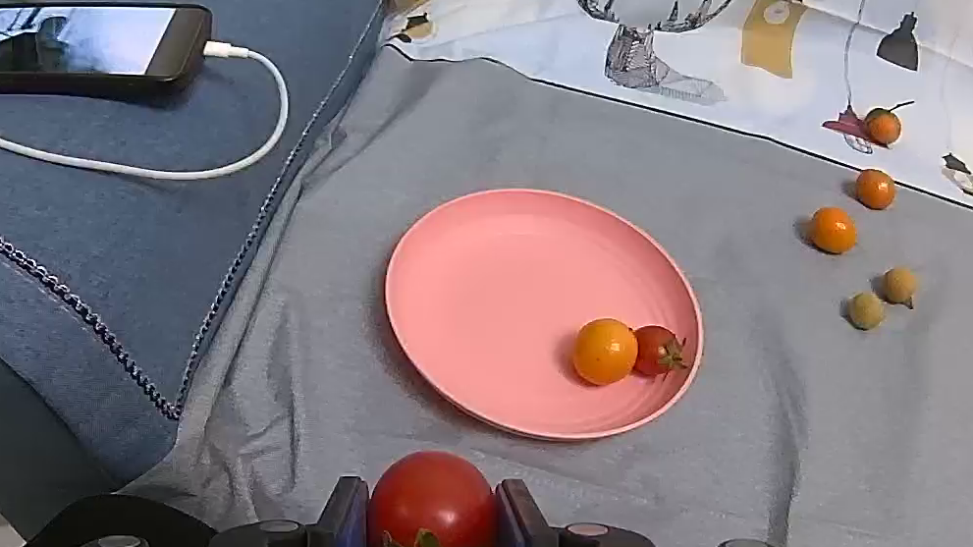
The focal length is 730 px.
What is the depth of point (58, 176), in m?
0.292
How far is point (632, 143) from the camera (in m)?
0.597
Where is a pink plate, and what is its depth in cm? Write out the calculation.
Position in the image: (495, 280)
Edge pixels: (396, 249), (691, 380)
Apparent size = √((691 − 396)² + (380 − 249)²) = 323 px
True size ≈ 19.8 cm
Distance from the camera = focal length × true size ÷ apparent size = 730 × 19.8 ÷ 323 = 44.7 cm
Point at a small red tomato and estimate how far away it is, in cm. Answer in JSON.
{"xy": [430, 511], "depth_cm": 13.0}
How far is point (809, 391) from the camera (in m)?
0.437
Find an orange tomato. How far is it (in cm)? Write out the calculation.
Position in the image: (604, 347)
Edge pixels: (605, 318), (605, 384)
Apparent size = 384 − 318 = 66 px
True size ≈ 3.8 cm
Distance from the camera = focal length × true size ÷ apparent size = 730 × 3.8 ÷ 66 = 42.0 cm
